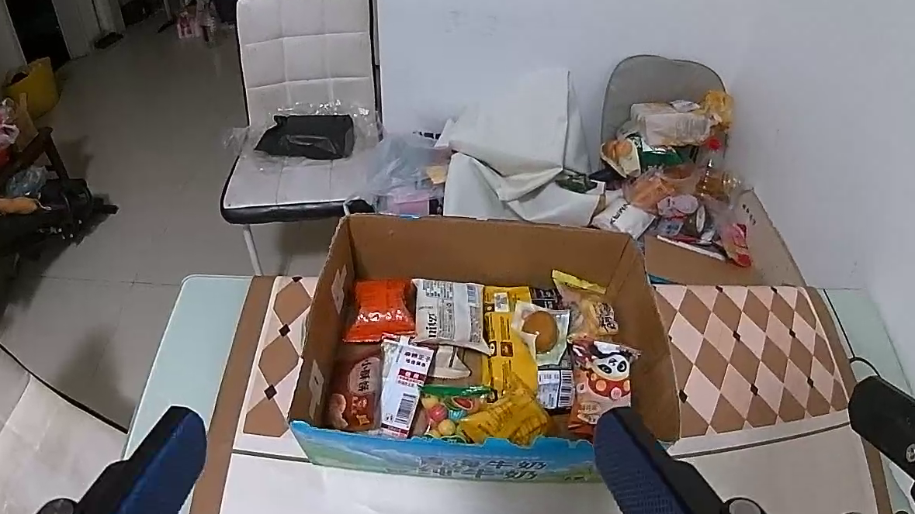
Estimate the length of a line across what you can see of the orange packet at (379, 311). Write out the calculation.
Real size ~ 7.0 cm
Edges: (379, 280), (379, 343)
Apparent size = 343 - 280 = 63 px
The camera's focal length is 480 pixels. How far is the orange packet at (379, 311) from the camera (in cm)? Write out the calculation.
Depth = focal length * real size / apparent size = 480 * 7.0 / 63 = 53.3 cm
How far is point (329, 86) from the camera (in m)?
1.29
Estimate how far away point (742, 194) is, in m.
0.98
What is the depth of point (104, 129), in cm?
225.2
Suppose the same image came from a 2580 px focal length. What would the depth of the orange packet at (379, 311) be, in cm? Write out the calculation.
Depth = focal length * real size / apparent size = 2580 * 7.0 / 63 = 286.7 cm
